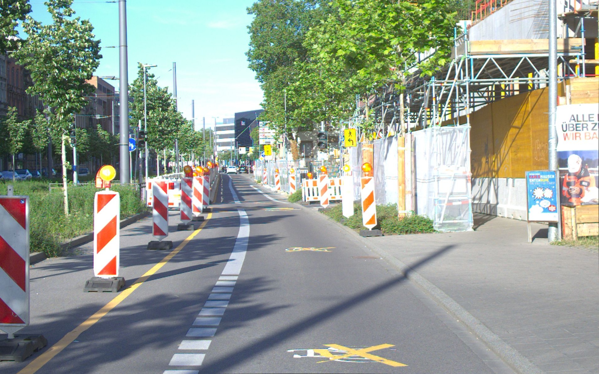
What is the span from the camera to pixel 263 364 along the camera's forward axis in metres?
8.17

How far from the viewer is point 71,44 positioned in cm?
2777

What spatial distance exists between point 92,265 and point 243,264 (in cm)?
228

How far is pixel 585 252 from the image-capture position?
656 inches

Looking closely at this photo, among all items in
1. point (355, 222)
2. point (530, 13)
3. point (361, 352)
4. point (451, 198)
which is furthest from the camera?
point (530, 13)

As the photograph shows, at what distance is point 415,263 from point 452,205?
6.90 m

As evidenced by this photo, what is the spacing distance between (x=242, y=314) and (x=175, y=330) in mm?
1194

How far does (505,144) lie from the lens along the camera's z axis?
2856cm

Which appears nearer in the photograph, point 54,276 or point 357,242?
point 54,276

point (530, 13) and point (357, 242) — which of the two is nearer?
point (357, 242)

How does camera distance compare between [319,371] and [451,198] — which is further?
[451,198]

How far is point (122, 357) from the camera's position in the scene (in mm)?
8469

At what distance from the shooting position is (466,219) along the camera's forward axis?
2298 cm

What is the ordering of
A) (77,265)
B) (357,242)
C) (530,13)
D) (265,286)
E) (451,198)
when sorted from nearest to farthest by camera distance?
(265,286) < (77,265) < (357,242) < (451,198) < (530,13)

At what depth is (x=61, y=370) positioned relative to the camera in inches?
315

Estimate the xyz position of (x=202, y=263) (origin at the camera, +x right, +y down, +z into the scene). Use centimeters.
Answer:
(-147, 123, 1647)

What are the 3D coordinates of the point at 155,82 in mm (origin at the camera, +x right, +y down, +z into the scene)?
(-6833, -4814, 51469)

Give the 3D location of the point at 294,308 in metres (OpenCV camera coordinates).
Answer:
(-0.04, 1.36, 11.65)

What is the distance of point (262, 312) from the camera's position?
11.2m

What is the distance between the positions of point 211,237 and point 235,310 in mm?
11389

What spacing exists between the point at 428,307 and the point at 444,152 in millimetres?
11506

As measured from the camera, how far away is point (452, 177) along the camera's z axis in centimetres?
2308

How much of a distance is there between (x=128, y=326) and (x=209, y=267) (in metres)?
5.82
